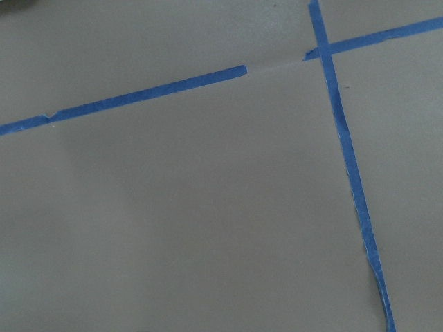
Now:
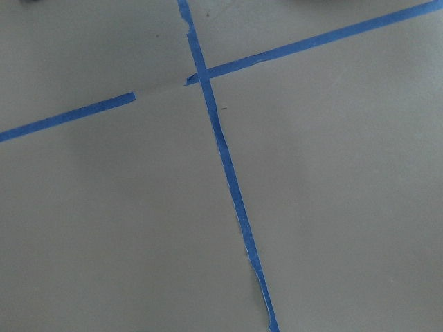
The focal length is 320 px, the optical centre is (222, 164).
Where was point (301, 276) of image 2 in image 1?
[426, 279]
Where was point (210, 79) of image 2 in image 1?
[332, 55]
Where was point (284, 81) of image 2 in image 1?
[416, 62]
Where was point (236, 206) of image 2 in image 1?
[355, 197]
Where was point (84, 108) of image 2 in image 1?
[189, 80]
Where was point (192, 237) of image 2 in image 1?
[304, 229]
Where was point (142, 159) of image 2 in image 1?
[251, 139]
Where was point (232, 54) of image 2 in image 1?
[359, 29]
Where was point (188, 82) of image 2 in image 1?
[307, 57]
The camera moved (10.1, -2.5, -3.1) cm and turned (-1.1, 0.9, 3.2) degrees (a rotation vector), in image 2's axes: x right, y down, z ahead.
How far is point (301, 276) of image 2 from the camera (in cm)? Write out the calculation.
Same point in image 1: (426, 279)
Lens distortion: small
Without the rotation = (426, 279) rotated by (1.1, -0.9, -3.2) degrees = (424, 260)
Parallax in x = 424 − 301 = 123 px
Pixels from centre = 424 − 222 = 202 px
Depth = (focal length × move right − pixels from centre × move ahead) ÷ parallax = (320 × 10.1 − 202 × (-3.1)) ÷ 123 = (3232 − (-626.2)) ÷ 123 = 3858.2 ÷ 123 = 31.4 cm
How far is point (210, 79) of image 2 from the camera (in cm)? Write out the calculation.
Same point in image 1: (332, 55)
Lens distortion: small
Without the rotation = (332, 55) rotated by (1.1, -0.9, -3.2) degrees = (321, 43)
Parallax in x = 321 − 210 = 111 px
Pixels from centre = 321 − 222 = 99 px
Depth = (focal length × move right − pixels from centre × move ahead) ÷ parallax = (320 × 10.1 − 99 × (-3.1)) ÷ 111 = (3232 − (-306.9)) ÷ 111 = 3538.9 ÷ 111 = 31.9 cm
